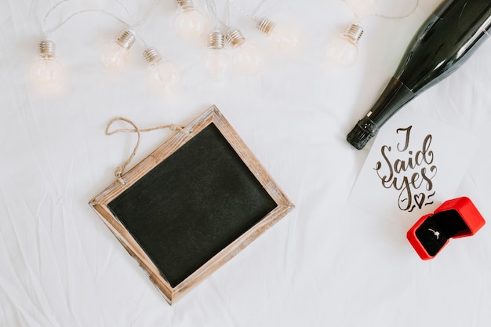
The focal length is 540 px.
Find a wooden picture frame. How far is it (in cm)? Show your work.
Location: (191, 205)
Opposite edges: (129, 252), (256, 158)
Apparent span = √((256 − 129)² + (252 − 158)²) = 158 px
Real span ≈ 20.5 cm
Distance = focal length × real span ÷ apparent span = 540 × 20.5 ÷ 158 = 70.1 cm
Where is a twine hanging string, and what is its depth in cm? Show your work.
Location: (138, 132)
Opposite edges: (114, 171), (175, 124)
Apparent span = √((175 − 114)² + (171 − 124)²) = 77 px
Real span ≈ 9.8 cm
Distance = focal length × real span ÷ apparent span = 540 × 9.8 ÷ 77 = 68.7 cm
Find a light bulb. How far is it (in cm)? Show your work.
Location: (47, 68)
Opposite edges: (45, 39), (49, 92)
Apparent span = √((49 − 45)² + (92 − 39)²) = 53 px
Real span ≈ 6.6 cm
Distance = focal length × real span ÷ apparent span = 540 × 6.6 ÷ 53 = 67.2 cm
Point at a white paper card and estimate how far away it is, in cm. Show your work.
Location: (412, 166)
Opposite edges: (361, 207), (460, 130)
Apparent span = √((460 − 361)² + (207 − 130)²) = 125 px
Real span ≈ 16.5 cm
Distance = focal length × real span ÷ apparent span = 540 × 16.5 ÷ 125 = 71.3 cm
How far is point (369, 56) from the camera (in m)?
0.708
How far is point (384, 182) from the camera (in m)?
0.714
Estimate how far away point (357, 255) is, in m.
0.720
